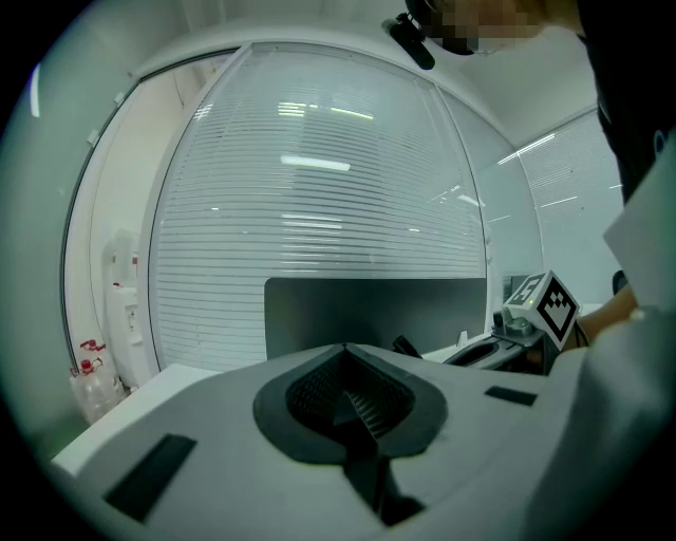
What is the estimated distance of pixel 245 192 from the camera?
1.213 feet

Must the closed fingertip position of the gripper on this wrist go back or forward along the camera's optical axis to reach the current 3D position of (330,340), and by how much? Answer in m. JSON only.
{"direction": "forward", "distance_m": 0.255}

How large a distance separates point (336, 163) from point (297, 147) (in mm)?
132

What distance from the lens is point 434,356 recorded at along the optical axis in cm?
43.2

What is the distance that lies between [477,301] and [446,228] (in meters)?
0.315

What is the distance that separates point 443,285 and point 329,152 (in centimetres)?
55.5

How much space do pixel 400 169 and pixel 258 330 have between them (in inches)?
26.36

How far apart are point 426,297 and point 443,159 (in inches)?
24.64

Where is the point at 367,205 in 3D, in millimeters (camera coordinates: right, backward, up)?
(79, -451, 183)

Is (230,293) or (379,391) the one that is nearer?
(379,391)

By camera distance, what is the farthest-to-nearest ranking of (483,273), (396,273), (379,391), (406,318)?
1. (483,273)
2. (396,273)
3. (406,318)
4. (379,391)

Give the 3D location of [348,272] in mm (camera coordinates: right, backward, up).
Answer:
(20, -423, -14)

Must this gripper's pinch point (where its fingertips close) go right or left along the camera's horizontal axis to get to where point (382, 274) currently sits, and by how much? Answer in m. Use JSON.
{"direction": "right", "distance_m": 0.113}

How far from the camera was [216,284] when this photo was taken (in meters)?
0.339

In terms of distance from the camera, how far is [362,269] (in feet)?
1.423

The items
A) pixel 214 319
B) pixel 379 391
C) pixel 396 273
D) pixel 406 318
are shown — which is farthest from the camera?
pixel 396 273

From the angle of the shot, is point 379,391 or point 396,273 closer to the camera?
point 379,391

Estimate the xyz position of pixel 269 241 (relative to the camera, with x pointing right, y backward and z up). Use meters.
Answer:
(-0.178, -0.380, 0.065)

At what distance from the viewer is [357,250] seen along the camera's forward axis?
0.434 meters

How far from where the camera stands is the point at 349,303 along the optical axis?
1.246 ft

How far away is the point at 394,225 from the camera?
46.8cm

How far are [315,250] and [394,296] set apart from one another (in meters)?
0.242

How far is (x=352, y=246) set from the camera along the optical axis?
0.432 meters

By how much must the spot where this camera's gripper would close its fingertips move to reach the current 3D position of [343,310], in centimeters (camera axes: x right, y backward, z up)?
(0.0, -26.7, -5.1)

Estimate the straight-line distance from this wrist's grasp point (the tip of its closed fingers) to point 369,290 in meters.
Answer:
0.291

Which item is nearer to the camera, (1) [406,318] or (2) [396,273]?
(1) [406,318]

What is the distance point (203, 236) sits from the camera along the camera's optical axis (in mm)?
336
